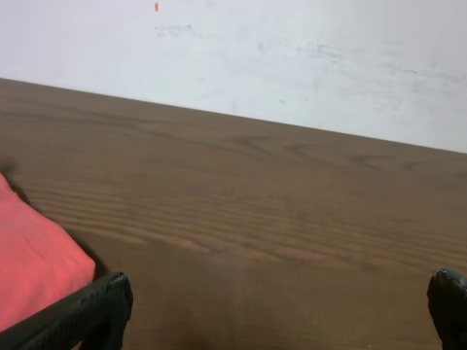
[INFO] the red cloth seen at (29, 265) horizontal offset from tool tip: 172 mm left.
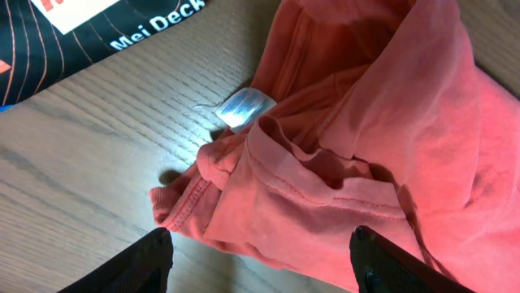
[INFO] the red cloth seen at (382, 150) horizontal offset from tool tip: 65 mm right.
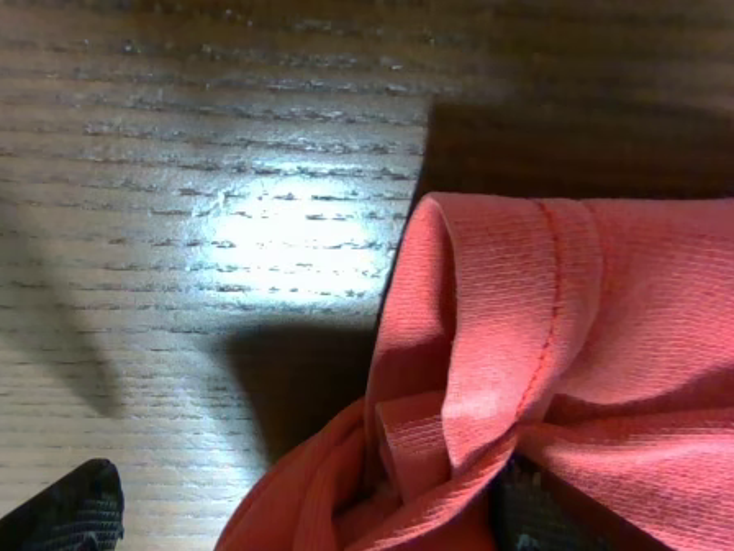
[INFO] the red cloth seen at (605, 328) horizontal offset from tool tip: 47 mm right.
